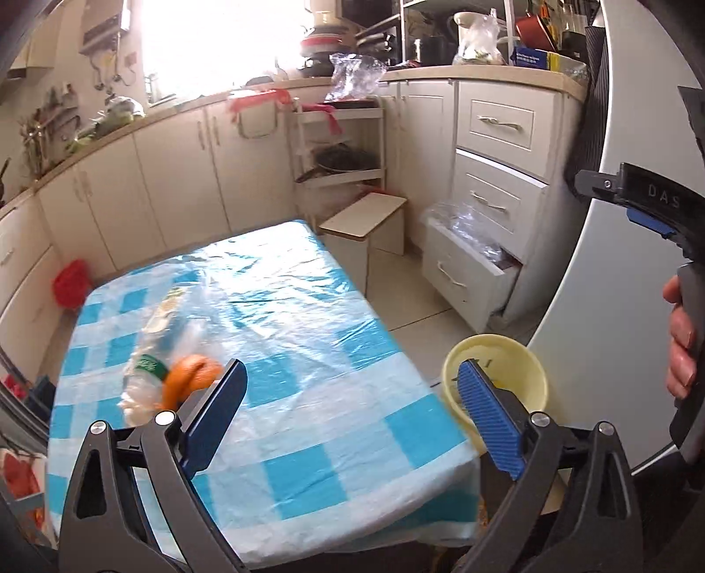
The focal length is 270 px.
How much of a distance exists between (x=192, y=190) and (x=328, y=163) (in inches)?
25.97

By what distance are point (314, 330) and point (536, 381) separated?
440 millimetres

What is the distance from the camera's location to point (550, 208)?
49.3 cm

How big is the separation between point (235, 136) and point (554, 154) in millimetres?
1198

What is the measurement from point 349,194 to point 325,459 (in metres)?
1.11

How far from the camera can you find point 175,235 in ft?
3.82

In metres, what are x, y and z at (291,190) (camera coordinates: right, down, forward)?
(-0.290, -0.479, 1.269)

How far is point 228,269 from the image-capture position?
16.19 inches

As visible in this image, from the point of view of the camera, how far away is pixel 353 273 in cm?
93.2

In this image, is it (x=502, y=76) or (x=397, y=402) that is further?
(x=502, y=76)

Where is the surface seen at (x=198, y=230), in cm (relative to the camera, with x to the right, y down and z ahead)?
(-77.3, -28.6, 120.5)

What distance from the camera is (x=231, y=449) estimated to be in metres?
0.19

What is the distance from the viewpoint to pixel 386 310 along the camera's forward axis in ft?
3.02

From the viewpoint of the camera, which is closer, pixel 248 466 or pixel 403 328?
pixel 248 466

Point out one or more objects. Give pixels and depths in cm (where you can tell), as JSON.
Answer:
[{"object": "yellow bin", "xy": [529, 366], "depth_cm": 44.3}, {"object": "orange peel", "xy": [191, 374], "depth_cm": 21.6}, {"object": "clear plastic bottle", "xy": [153, 348]}, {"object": "blue-checked tablecloth", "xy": [308, 308], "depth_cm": 33.3}]

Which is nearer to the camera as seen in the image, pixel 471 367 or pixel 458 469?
pixel 471 367

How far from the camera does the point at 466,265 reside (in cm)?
69.0

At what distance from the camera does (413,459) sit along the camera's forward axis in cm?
18.1
